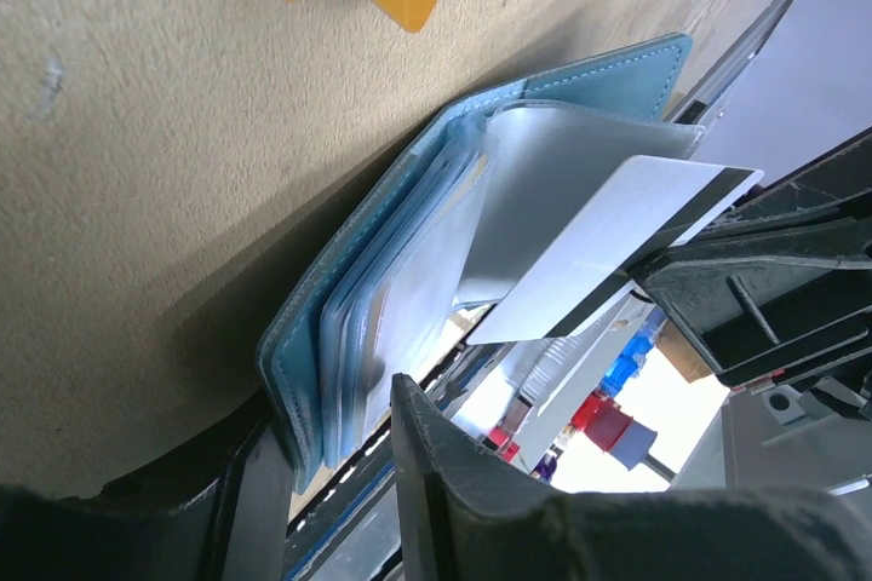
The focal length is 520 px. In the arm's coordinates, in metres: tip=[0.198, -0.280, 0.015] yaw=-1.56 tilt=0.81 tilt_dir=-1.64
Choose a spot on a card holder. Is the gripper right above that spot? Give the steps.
Card holder: pixel (620, 81)
Going straight down, the gripper lands at: (342, 380)
Gap right in the picture ≈ 0.103 m
Gap up in the picture ≈ 0.055 m
Picture right, in the arm's axes = (cos(yaw), sin(yaw)) = (cos(-1.56), sin(-1.56)) = (0.011, -1.000)
Picture up, in the arm's axes = (-sin(yaw), cos(yaw)) = (1.000, 0.011)
Move = gap right * picture right + gap up * picture up = 0.103 * (0.011, -1.000) + 0.055 * (1.000, 0.011) = (0.056, -0.102) m
New position = tip + move = (0.198, -0.280) + (0.056, -0.102) = (0.254, -0.382) m
Distance to move = sqrt(0.056^2 + (-0.102)^2) = 0.116 m
Lined up (within 0.02 m)? 0.116 >= 0.02, so no
